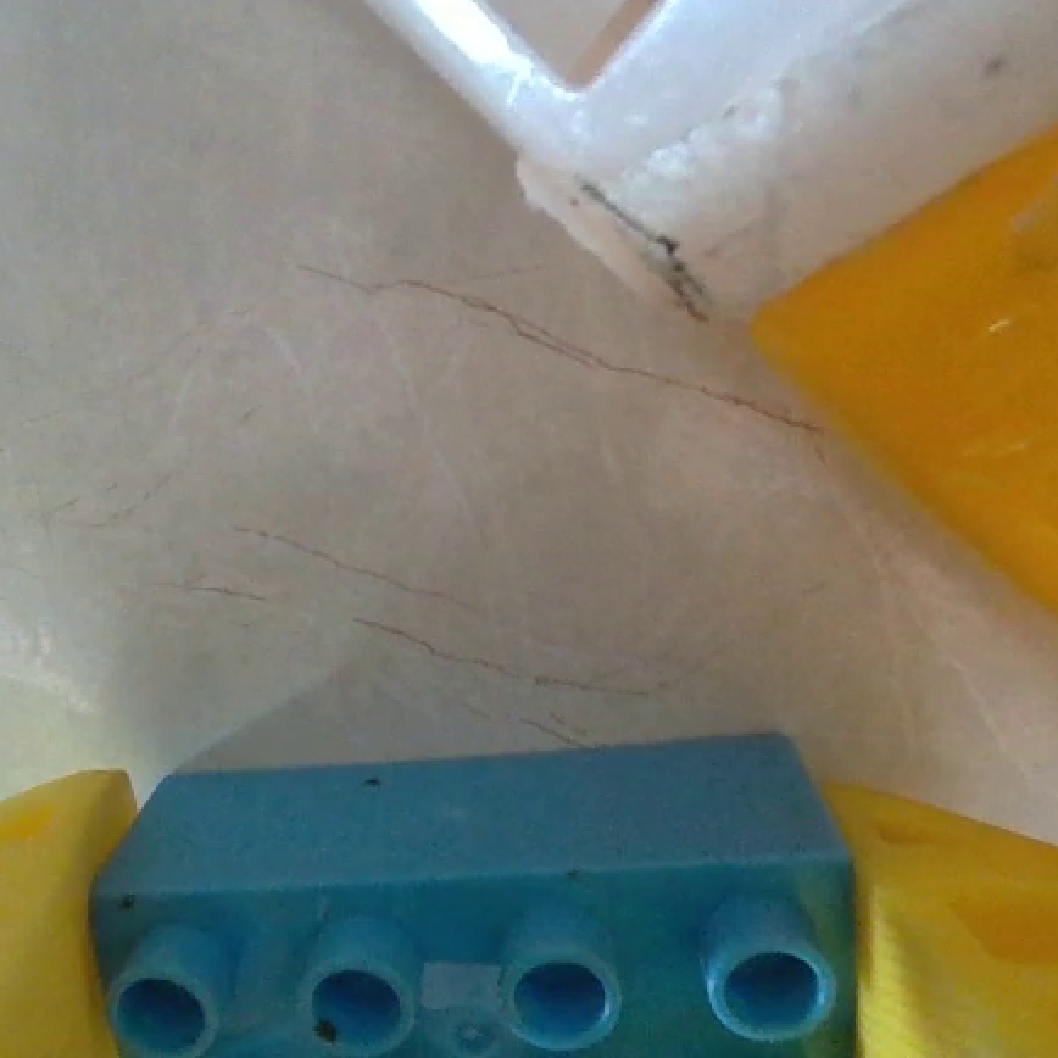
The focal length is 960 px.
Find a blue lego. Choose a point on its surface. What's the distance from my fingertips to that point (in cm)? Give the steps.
Where the fingertips would meet: at (471, 837), depth ~ 9.3 cm
Blue lego: at (639, 900), depth ~ 7.7 cm
Forward = object depth - fingertip depth = 7.7 - 9.3 = -1.6 cm
Right of the fingertips ~ 1.3 cm
Down from the fingertips ~ -0.1 cm
Distance = sqrt(forward**2 + right**2 + down**2) = sqrt((-1.6)**2 + 1.3**2 + (-0.1)**2) = 2.1 cm
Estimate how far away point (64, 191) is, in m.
0.084
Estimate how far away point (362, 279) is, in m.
0.085
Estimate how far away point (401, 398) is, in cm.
8.7
